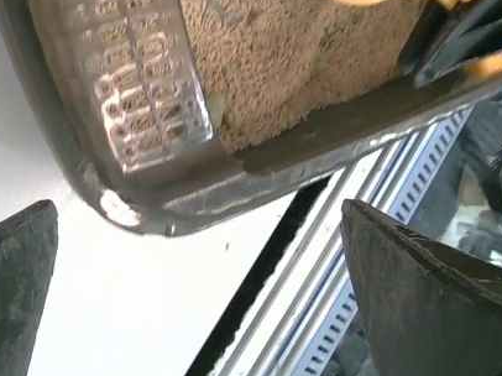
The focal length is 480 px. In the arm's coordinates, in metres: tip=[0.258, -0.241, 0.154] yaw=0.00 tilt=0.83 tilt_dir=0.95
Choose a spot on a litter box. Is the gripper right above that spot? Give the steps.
Litter box: pixel (165, 178)
Where the gripper would land: (113, 164)
Gap right in the image ≈ 0.023 m
Gap up in the image ≈ -0.010 m
Image right, in the arm's axes = (cos(yaw), sin(yaw)) = (cos(0.00), sin(0.00)) = (1.000, 0.000)
Image up, in the arm's axes = (-sin(yaw), cos(yaw)) = (0.000, 1.000)
Move = gap right × image right + gap up × image up = 0.023 × (1.000, 0.000) + (-0.010) × (0.000, 1.000) = (0.023, -0.010) m
Target = tip + move = (0.258, -0.241) + (0.023, -0.010) = (0.281, -0.251) m
Distance to move = √(0.023² + (-0.010)²) = 0.025 m
Lined up (within 0.02 m)? 0.025 ≥ 0.02, so no
